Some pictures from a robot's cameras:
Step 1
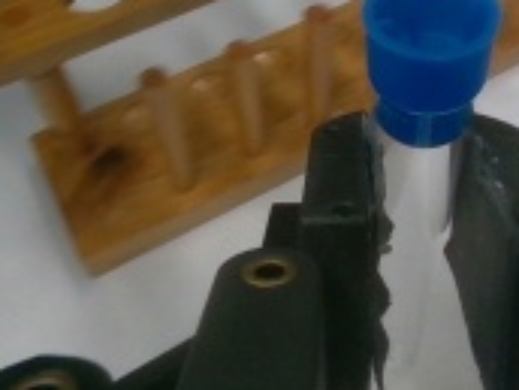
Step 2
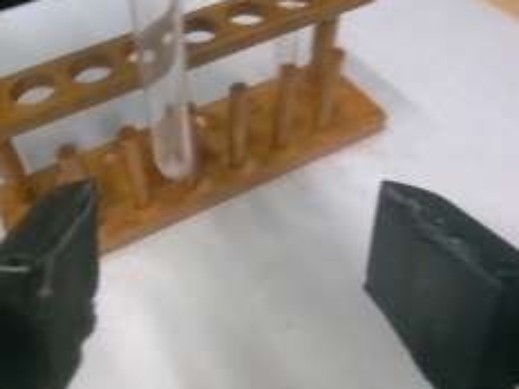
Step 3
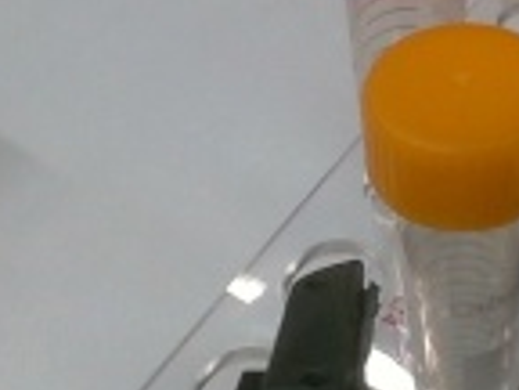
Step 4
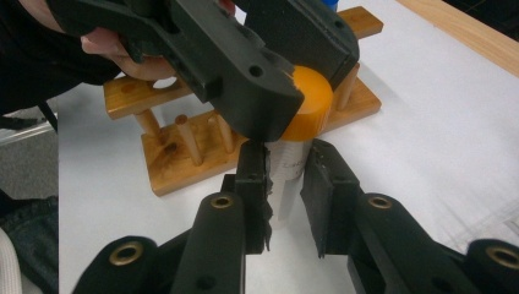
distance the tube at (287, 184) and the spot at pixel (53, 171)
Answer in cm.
124.9 cm
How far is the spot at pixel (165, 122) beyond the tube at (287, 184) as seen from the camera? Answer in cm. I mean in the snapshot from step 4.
18.5 cm
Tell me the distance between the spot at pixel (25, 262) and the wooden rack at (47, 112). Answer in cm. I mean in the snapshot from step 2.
16.7 cm
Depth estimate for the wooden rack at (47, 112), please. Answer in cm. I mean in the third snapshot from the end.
21.3 cm
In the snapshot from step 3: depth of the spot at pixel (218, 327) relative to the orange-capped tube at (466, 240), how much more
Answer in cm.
14.4 cm
